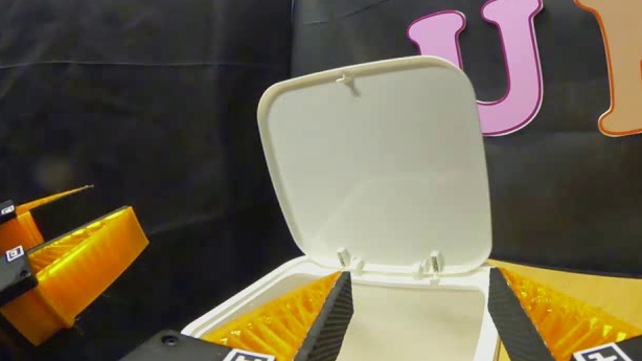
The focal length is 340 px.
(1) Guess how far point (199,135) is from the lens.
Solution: 97.4cm
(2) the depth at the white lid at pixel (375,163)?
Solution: 28.0cm
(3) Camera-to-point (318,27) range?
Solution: 100.3cm
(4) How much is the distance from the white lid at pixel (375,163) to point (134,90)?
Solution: 96.2cm
